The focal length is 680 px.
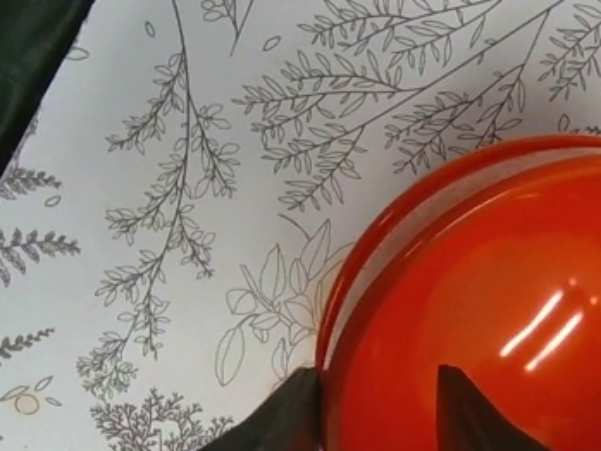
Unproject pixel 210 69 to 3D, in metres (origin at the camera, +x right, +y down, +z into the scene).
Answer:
(-0.025, -0.044, 0.202)

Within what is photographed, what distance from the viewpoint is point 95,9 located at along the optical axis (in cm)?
20.0

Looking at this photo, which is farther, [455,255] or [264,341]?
[264,341]

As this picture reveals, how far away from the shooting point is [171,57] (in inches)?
7.96

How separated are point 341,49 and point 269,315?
0.083m

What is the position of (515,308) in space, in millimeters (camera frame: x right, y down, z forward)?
(59, 23, 179)

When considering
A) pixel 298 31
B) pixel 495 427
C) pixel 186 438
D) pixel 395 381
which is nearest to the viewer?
pixel 495 427

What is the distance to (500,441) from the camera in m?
0.094

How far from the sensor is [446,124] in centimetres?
20.0

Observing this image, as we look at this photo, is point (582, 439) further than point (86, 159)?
No

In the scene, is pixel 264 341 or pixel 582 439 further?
pixel 264 341

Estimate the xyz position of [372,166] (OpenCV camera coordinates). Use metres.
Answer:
(0.022, -0.017, 0.204)

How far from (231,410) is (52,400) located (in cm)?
5.8

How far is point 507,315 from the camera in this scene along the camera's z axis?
17.9cm

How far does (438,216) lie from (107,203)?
0.373 feet

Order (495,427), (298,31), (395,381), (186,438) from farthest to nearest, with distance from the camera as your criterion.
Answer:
(186,438) > (298,31) > (395,381) > (495,427)

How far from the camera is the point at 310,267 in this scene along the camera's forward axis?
21.1 cm

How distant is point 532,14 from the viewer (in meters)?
0.193

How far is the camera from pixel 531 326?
0.589ft

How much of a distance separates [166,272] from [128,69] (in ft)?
0.196

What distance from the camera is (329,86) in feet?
0.658

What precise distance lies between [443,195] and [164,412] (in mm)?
127

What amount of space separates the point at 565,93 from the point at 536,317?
68 millimetres
